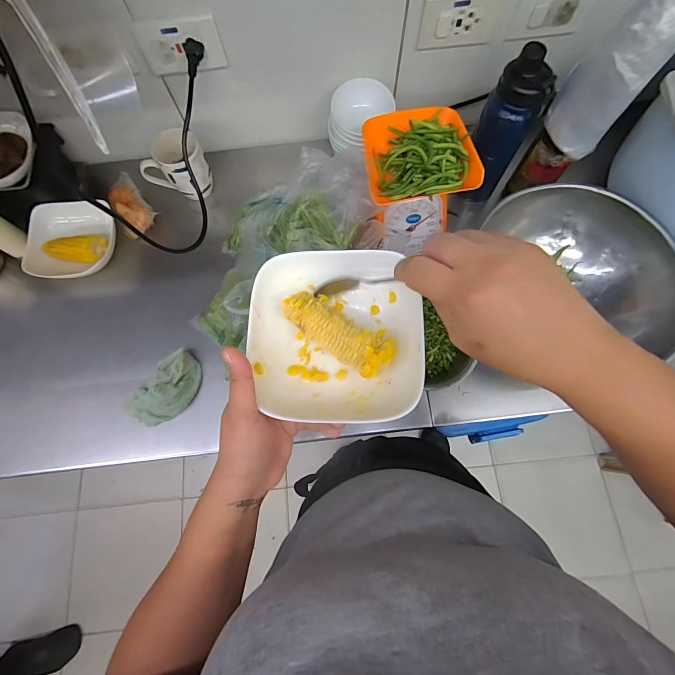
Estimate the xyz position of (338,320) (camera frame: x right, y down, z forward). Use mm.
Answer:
(1, -15, 293)

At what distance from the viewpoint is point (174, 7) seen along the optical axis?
57.6 centimetres

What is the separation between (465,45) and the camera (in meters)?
0.56

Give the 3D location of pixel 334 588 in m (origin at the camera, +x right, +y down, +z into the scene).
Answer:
(-0.002, 0.154, 0.208)

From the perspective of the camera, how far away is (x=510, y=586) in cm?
19.7

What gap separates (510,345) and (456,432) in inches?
28.06

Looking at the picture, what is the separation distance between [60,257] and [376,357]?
67.0 centimetres

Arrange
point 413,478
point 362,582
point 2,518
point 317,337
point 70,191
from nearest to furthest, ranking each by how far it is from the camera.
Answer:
point 362,582
point 317,337
point 413,478
point 70,191
point 2,518

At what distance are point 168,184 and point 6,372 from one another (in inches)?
16.76

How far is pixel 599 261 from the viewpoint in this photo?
1.852ft

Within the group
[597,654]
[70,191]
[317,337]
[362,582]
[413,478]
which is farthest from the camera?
[70,191]

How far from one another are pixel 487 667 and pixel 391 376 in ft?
0.62

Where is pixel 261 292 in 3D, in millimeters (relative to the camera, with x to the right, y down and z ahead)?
(-69, -41, 307)

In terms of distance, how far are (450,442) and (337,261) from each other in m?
1.21

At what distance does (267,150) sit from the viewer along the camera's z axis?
2.792ft

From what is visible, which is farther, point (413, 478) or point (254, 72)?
point (254, 72)

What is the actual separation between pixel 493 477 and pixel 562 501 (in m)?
0.40

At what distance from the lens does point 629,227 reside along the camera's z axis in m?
0.52

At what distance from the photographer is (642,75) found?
40.9 cm

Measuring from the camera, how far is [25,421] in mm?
549

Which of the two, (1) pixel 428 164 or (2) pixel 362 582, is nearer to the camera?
(2) pixel 362 582

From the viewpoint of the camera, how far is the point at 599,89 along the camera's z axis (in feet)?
1.41

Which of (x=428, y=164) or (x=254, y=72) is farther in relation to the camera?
(x=254, y=72)
